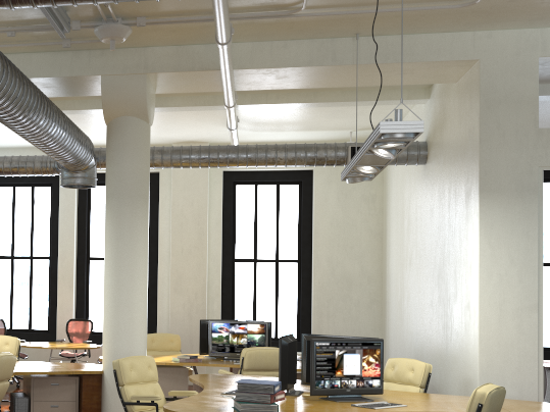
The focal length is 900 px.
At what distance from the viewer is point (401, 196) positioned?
15.2 meters

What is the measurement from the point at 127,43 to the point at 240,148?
3.33m

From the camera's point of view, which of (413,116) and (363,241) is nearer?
(413,116)

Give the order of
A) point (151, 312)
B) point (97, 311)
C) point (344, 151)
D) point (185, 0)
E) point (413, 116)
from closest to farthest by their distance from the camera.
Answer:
point (185, 0) < point (344, 151) < point (413, 116) < point (151, 312) < point (97, 311)

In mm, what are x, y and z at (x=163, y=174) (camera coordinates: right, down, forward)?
(-2018, -598, 17184)

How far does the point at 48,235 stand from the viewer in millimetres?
23030

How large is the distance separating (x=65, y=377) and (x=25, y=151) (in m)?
7.79

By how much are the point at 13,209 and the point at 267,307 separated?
920 cm

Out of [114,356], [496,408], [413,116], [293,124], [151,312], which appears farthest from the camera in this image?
[151,312]

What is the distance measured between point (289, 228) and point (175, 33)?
1548 centimetres

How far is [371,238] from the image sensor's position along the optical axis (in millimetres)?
17163

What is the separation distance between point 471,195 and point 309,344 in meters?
2.53

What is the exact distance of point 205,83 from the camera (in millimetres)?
10938

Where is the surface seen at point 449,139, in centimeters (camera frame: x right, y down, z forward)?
(195, -77, 1180)

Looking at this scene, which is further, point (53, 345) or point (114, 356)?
point (53, 345)

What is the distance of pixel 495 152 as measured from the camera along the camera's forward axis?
33.9 ft

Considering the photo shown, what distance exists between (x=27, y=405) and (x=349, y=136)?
8498 millimetres

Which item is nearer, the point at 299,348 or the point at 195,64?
the point at 195,64

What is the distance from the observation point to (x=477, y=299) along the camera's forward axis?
404 inches

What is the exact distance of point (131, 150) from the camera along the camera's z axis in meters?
10.5

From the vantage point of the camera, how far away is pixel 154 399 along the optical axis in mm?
8552

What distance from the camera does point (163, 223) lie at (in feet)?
56.1

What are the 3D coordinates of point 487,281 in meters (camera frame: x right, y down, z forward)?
(2.06, 0.79, 10.21)
